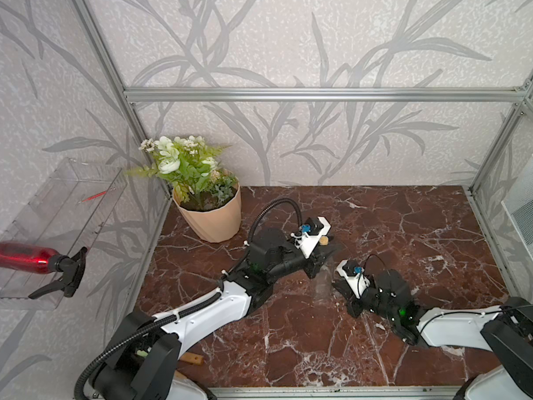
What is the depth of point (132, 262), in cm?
105.1
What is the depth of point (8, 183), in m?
0.614
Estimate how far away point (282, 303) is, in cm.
94.3
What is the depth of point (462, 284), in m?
0.982
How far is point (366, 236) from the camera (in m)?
1.098
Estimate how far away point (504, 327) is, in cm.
47.7
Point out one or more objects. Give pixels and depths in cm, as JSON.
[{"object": "red spray bottle", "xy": [24, 257], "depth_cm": 55.8}, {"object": "potted plant in beige pot", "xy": [208, 198], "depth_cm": 103.7}]
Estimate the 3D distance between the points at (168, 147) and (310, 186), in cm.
54.2
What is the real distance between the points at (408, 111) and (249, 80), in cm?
50.5
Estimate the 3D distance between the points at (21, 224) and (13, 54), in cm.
33.1
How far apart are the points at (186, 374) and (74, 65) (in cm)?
81.0
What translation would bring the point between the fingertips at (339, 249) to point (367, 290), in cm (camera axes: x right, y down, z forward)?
6.8, 10.1, 0.3
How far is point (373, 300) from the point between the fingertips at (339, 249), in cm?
14.3
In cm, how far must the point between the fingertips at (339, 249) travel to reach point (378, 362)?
32.1
